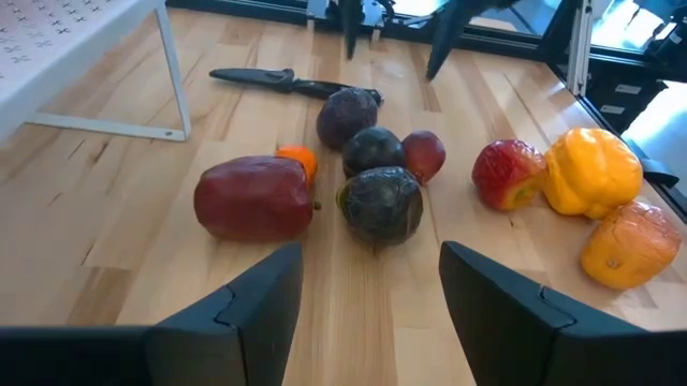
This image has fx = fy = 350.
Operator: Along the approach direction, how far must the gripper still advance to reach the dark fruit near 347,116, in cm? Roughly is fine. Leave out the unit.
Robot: 24
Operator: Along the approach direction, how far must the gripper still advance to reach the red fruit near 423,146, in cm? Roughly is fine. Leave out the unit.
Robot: 22
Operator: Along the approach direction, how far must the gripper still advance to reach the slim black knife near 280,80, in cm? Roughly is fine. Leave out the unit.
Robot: 33
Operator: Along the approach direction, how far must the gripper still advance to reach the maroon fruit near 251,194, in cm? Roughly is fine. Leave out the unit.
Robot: 12
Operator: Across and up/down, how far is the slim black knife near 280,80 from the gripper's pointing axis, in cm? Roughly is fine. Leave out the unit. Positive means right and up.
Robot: -9, 4
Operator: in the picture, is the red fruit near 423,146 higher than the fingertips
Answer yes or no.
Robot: Yes
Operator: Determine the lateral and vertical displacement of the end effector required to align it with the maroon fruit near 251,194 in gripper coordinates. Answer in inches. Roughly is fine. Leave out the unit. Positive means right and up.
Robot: -3, -1
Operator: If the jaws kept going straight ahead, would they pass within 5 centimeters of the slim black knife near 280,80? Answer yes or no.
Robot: No
